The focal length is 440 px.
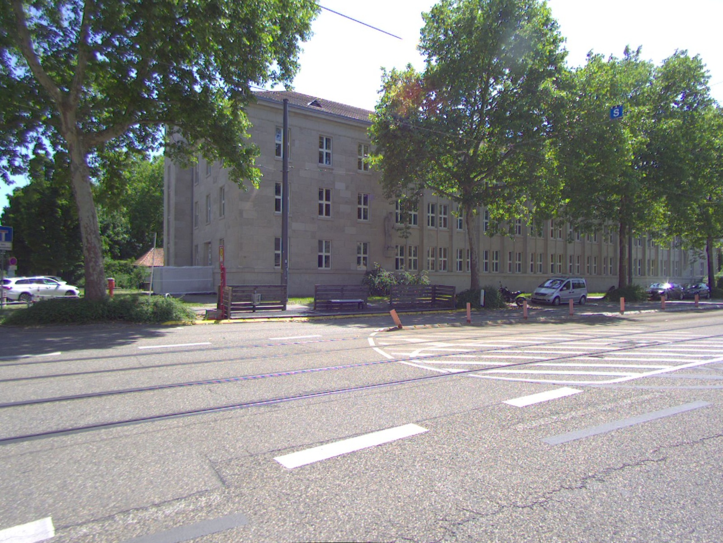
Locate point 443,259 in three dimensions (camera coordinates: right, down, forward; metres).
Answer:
(6.97, -1.04, 38.66)

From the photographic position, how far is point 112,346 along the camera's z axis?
8958 mm

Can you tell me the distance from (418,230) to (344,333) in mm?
26158

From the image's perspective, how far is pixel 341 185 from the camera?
32.0 metres

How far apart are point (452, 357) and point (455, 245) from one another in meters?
32.0

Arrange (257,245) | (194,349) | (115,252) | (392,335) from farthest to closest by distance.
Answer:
(115,252)
(257,245)
(392,335)
(194,349)

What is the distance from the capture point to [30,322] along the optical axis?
13485 mm

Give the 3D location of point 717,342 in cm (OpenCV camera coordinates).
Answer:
(792, 153, 1024)

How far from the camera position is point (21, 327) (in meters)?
12.8

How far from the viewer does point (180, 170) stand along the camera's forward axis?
122 feet

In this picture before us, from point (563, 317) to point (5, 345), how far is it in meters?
16.4

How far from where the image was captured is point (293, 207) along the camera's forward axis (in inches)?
1173

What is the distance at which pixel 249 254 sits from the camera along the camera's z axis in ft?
91.9

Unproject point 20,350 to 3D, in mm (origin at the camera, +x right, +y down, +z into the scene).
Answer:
(-6619, 1477, 8341)

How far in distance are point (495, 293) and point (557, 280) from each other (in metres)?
5.95

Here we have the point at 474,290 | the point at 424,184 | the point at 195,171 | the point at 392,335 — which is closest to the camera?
the point at 392,335

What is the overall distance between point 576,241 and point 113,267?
178 ft

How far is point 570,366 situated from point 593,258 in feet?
163

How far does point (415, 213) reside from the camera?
120ft

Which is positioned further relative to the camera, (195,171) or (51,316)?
(195,171)

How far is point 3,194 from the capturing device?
4712 centimetres

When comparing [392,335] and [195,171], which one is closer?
[392,335]

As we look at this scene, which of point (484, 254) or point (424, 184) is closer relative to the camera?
point (424, 184)
